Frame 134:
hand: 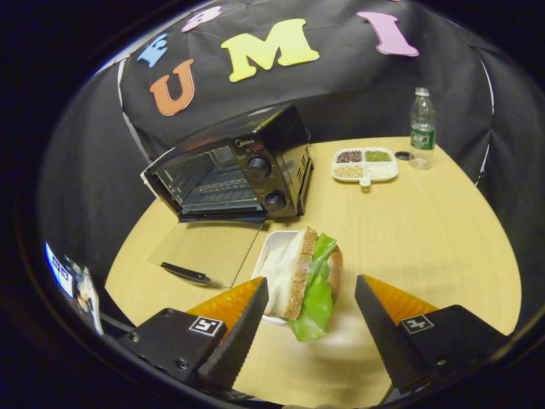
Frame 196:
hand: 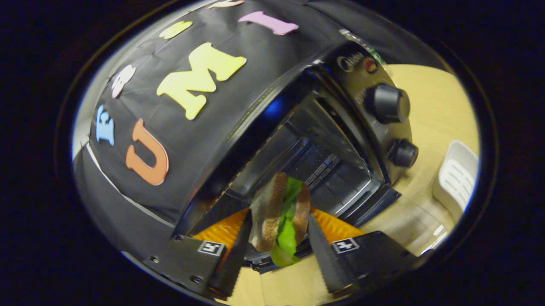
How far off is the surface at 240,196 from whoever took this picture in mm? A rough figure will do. That's 433 mm.
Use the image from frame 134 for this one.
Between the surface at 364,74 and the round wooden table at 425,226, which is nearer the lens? The round wooden table at 425,226 is nearer the lens.
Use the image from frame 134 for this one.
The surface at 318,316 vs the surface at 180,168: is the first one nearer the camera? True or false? true
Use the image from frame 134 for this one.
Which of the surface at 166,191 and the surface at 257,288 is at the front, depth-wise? The surface at 257,288 sits closer.
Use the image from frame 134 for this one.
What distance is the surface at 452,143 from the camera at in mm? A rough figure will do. 425 mm from the camera.
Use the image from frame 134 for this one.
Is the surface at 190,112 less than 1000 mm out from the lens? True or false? true
